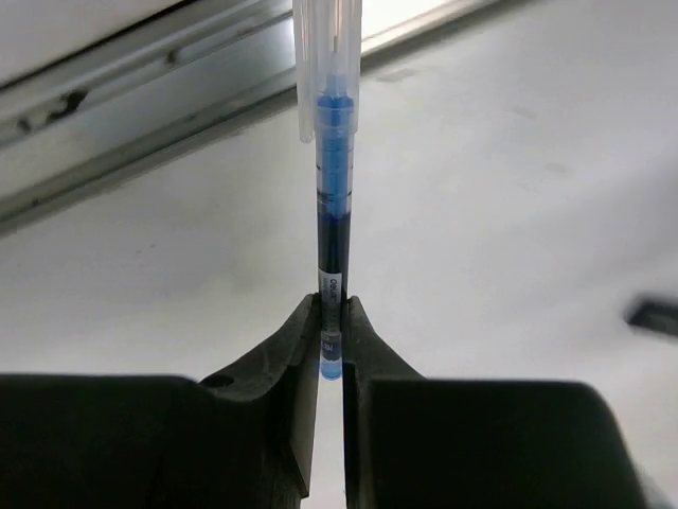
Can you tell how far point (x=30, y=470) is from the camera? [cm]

3 cm

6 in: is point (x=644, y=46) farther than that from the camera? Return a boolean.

True

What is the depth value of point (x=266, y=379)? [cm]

8 cm

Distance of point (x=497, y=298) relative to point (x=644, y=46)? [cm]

15 cm

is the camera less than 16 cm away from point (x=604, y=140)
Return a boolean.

False

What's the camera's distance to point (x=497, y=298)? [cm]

26 cm

